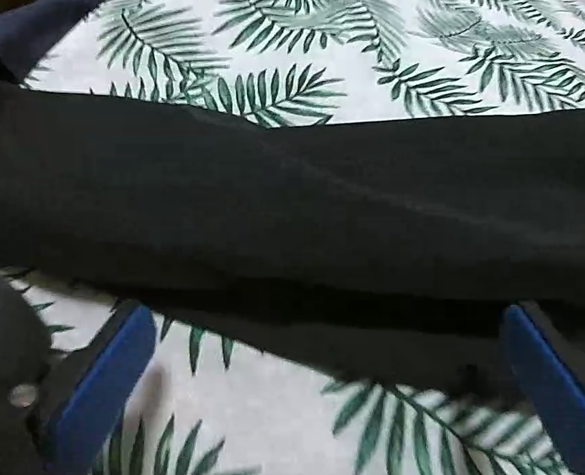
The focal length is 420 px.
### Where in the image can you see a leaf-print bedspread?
x=308, y=24

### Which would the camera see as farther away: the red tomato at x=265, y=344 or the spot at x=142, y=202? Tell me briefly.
I can't find the red tomato in this picture.

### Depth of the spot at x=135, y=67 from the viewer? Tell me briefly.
Approximately 23.7 cm.

